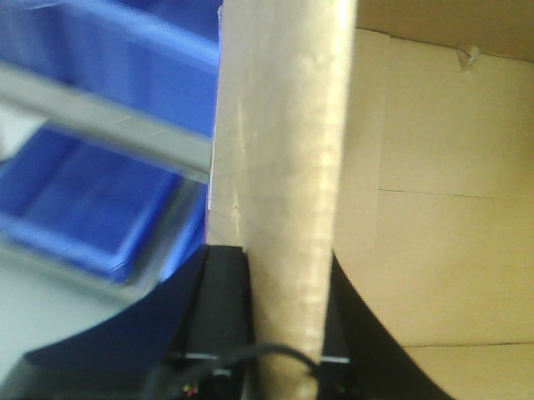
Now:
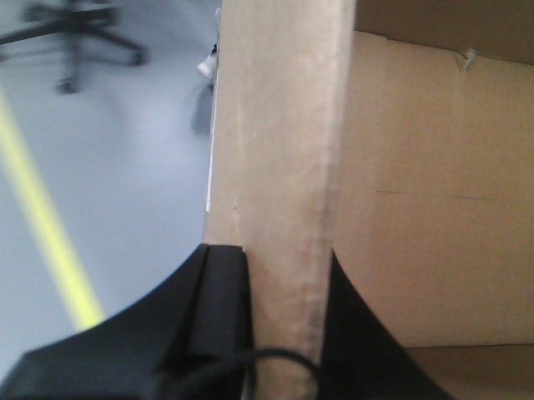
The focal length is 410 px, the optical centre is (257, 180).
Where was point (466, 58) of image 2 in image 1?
[470, 56]
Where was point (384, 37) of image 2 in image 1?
[386, 37]
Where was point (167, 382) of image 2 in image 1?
on the gripper
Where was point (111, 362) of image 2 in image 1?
on the gripper
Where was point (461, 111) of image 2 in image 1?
[464, 111]
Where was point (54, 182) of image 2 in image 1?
hidden
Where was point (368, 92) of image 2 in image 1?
[370, 92]
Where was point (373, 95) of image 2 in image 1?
[375, 95]
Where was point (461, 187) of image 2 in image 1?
[465, 188]
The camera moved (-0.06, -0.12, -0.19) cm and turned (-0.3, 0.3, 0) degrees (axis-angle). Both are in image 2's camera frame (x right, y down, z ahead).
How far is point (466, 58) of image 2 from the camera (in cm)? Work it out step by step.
Match in image 1: (470, 56)
Lens distortion: small
Without the rotation = (470, 56) rotated by (0.3, -0.3, 0) degrees = (468, 54)
Parallax in y = 54 - 58 = -4 px, too small to triangulate
Depth by eye: about 33.4 cm
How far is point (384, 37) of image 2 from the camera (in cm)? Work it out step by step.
Match in image 1: (386, 37)
Lens distortion: small
Without the rotation = (386, 37) rotated by (0.3, -0.3, 0) degrees = (384, 35)
Parallax in y = 35 - 37 = -2 px, too small to triangulate
Depth by eye: about 34.4 cm
